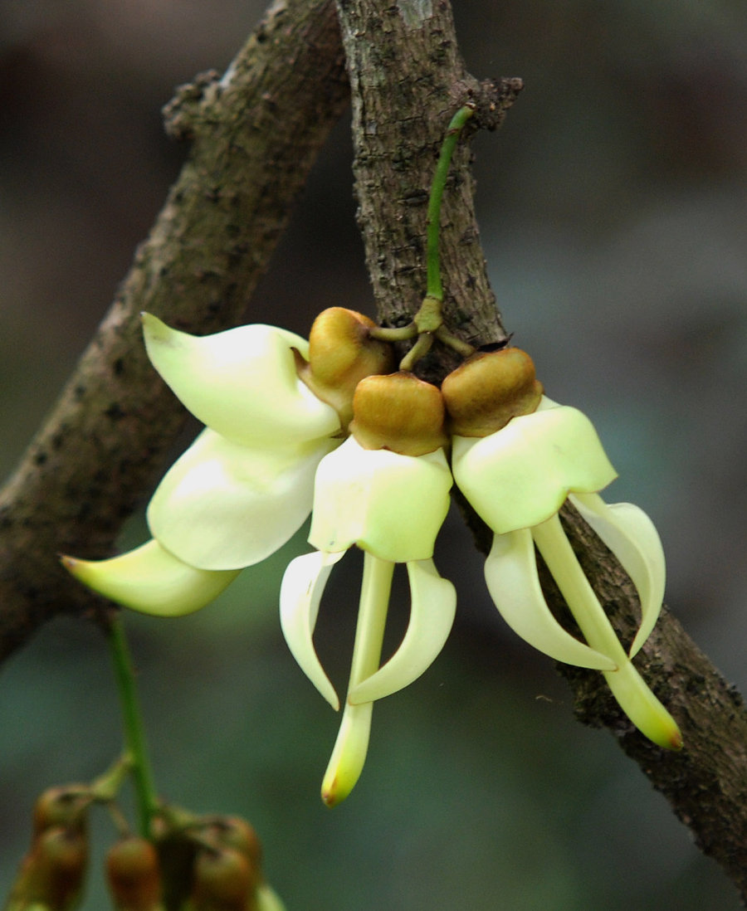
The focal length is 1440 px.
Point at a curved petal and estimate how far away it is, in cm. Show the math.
Pixel: (241, 381)
Edge pixels: (144, 333), (337, 428)
Size in pixels = √((337 − 144)² + (428 − 333)²) = 215 px
Real size ≈ 2.8 cm
Distance = focal length × real size ÷ size in pixels = 1440 × 2.8 ÷ 215 = 18.8 cm
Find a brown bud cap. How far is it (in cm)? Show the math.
Pixel: (343, 357)
Edge pixels: (343, 425), (353, 309)
Size in pixels = √((353 − 343)² + (425 − 309)²) = 116 px
Real size ≈ 1.5 cm
Distance = focal length × real size ÷ size in pixels = 1440 × 1.5 ÷ 116 = 18.6 cm
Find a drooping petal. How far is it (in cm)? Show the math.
Pixel: (358, 672)
Edge pixels: (338, 801), (382, 559)
Size in pixels = √((382 − 338)² + (801 − 559)²) = 246 px
Real size ≈ 3.2 cm
Distance = focal length × real size ÷ size in pixels = 1440 × 3.2 ÷ 246 = 18.7 cm
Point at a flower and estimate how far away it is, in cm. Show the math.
Pixel: (386, 538)
Edge pixels: (339, 800), (401, 373)
Size in pixels = √((401 − 339)² + (800 − 373)²) = 431 px
Real size ≈ 5.4 cm
Distance = focal length × real size ÷ size in pixels = 1440 × 5.4 ÷ 431 = 18.0 cm
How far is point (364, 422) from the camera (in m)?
0.184
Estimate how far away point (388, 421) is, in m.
0.183
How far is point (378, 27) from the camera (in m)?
0.201
